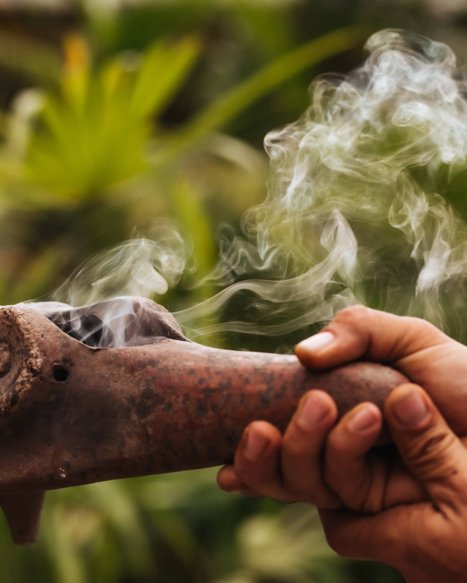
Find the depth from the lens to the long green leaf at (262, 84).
Roughly 92.1 centimeters.

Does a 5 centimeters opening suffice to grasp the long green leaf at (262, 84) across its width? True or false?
True.

